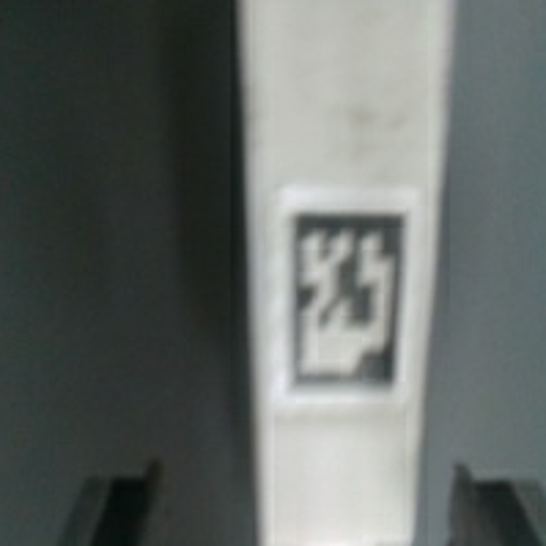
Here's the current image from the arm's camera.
The z-distance from the camera to point x=149, y=155 is 3.7 inches.
From the lens, point x=141, y=45 is about 3.5 inches away.
In the real scene, point x=141, y=45 and point x=456, y=31 are separated by 2.7 inches, point to point.
The range from the camera to point x=456, y=31 is 3.8 inches.
Of point x=283, y=152 and point x=182, y=196, the one sitting further away is point x=182, y=196.
Point x=286, y=456 is at a depth of 3.2 inches.
The distance between the lens and point x=273, y=470 is 3.2 inches.
The estimated distance from point x=286, y=456 to point x=182, y=196 is 1.6 inches.
